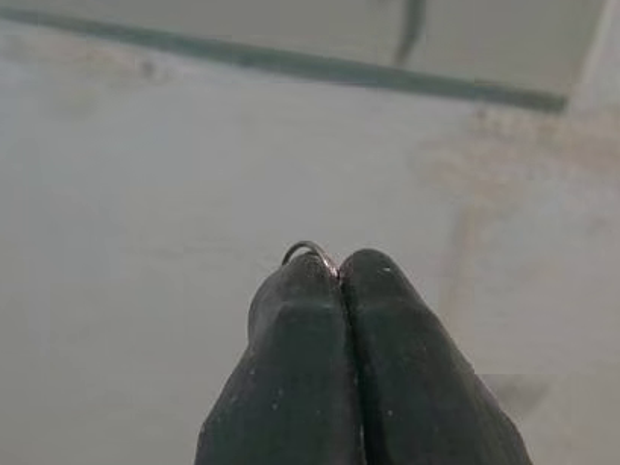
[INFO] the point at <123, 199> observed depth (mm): 335
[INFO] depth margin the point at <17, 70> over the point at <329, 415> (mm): 253
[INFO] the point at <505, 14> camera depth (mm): 252
